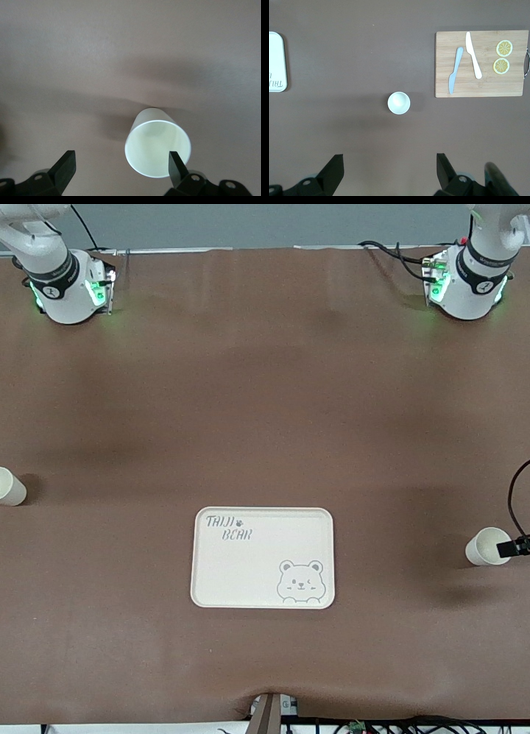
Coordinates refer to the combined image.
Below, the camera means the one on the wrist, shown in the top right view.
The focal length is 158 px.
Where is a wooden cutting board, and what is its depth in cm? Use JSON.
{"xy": [481, 88], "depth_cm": 59.9}
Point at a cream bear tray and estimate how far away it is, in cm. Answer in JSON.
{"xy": [277, 56], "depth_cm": 58.7}
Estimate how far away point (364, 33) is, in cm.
58.1
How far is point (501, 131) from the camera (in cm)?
63.3
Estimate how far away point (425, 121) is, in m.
0.628
